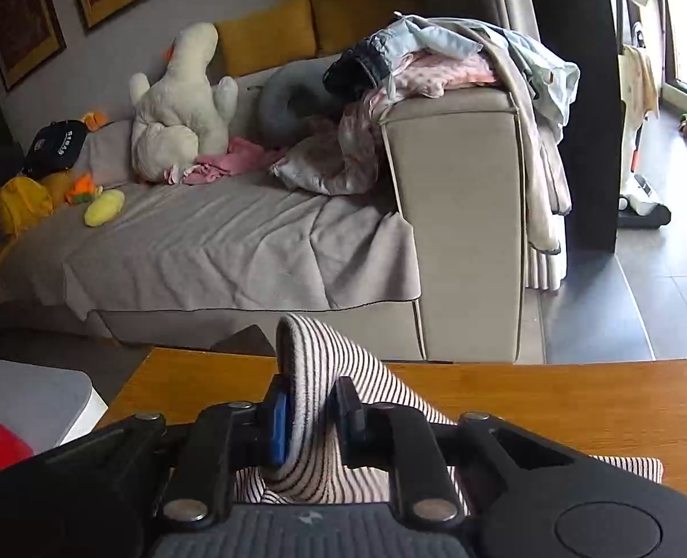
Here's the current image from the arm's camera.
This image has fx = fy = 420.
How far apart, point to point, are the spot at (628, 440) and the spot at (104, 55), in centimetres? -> 223.1 cm
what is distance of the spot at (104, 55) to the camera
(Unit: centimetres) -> 158.4 cm
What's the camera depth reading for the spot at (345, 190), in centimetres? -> 88.3 cm
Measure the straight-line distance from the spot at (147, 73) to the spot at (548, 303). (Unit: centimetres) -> 182.2 cm
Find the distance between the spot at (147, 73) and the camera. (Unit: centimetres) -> 158.7 cm
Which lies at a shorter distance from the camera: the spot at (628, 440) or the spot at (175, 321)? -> the spot at (628, 440)
